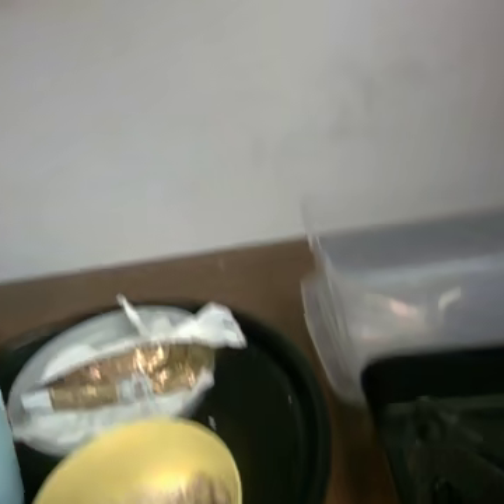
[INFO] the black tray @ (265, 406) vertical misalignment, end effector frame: down by 182mm
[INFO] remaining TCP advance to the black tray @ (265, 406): 195mm
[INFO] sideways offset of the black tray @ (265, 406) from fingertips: right by 58mm
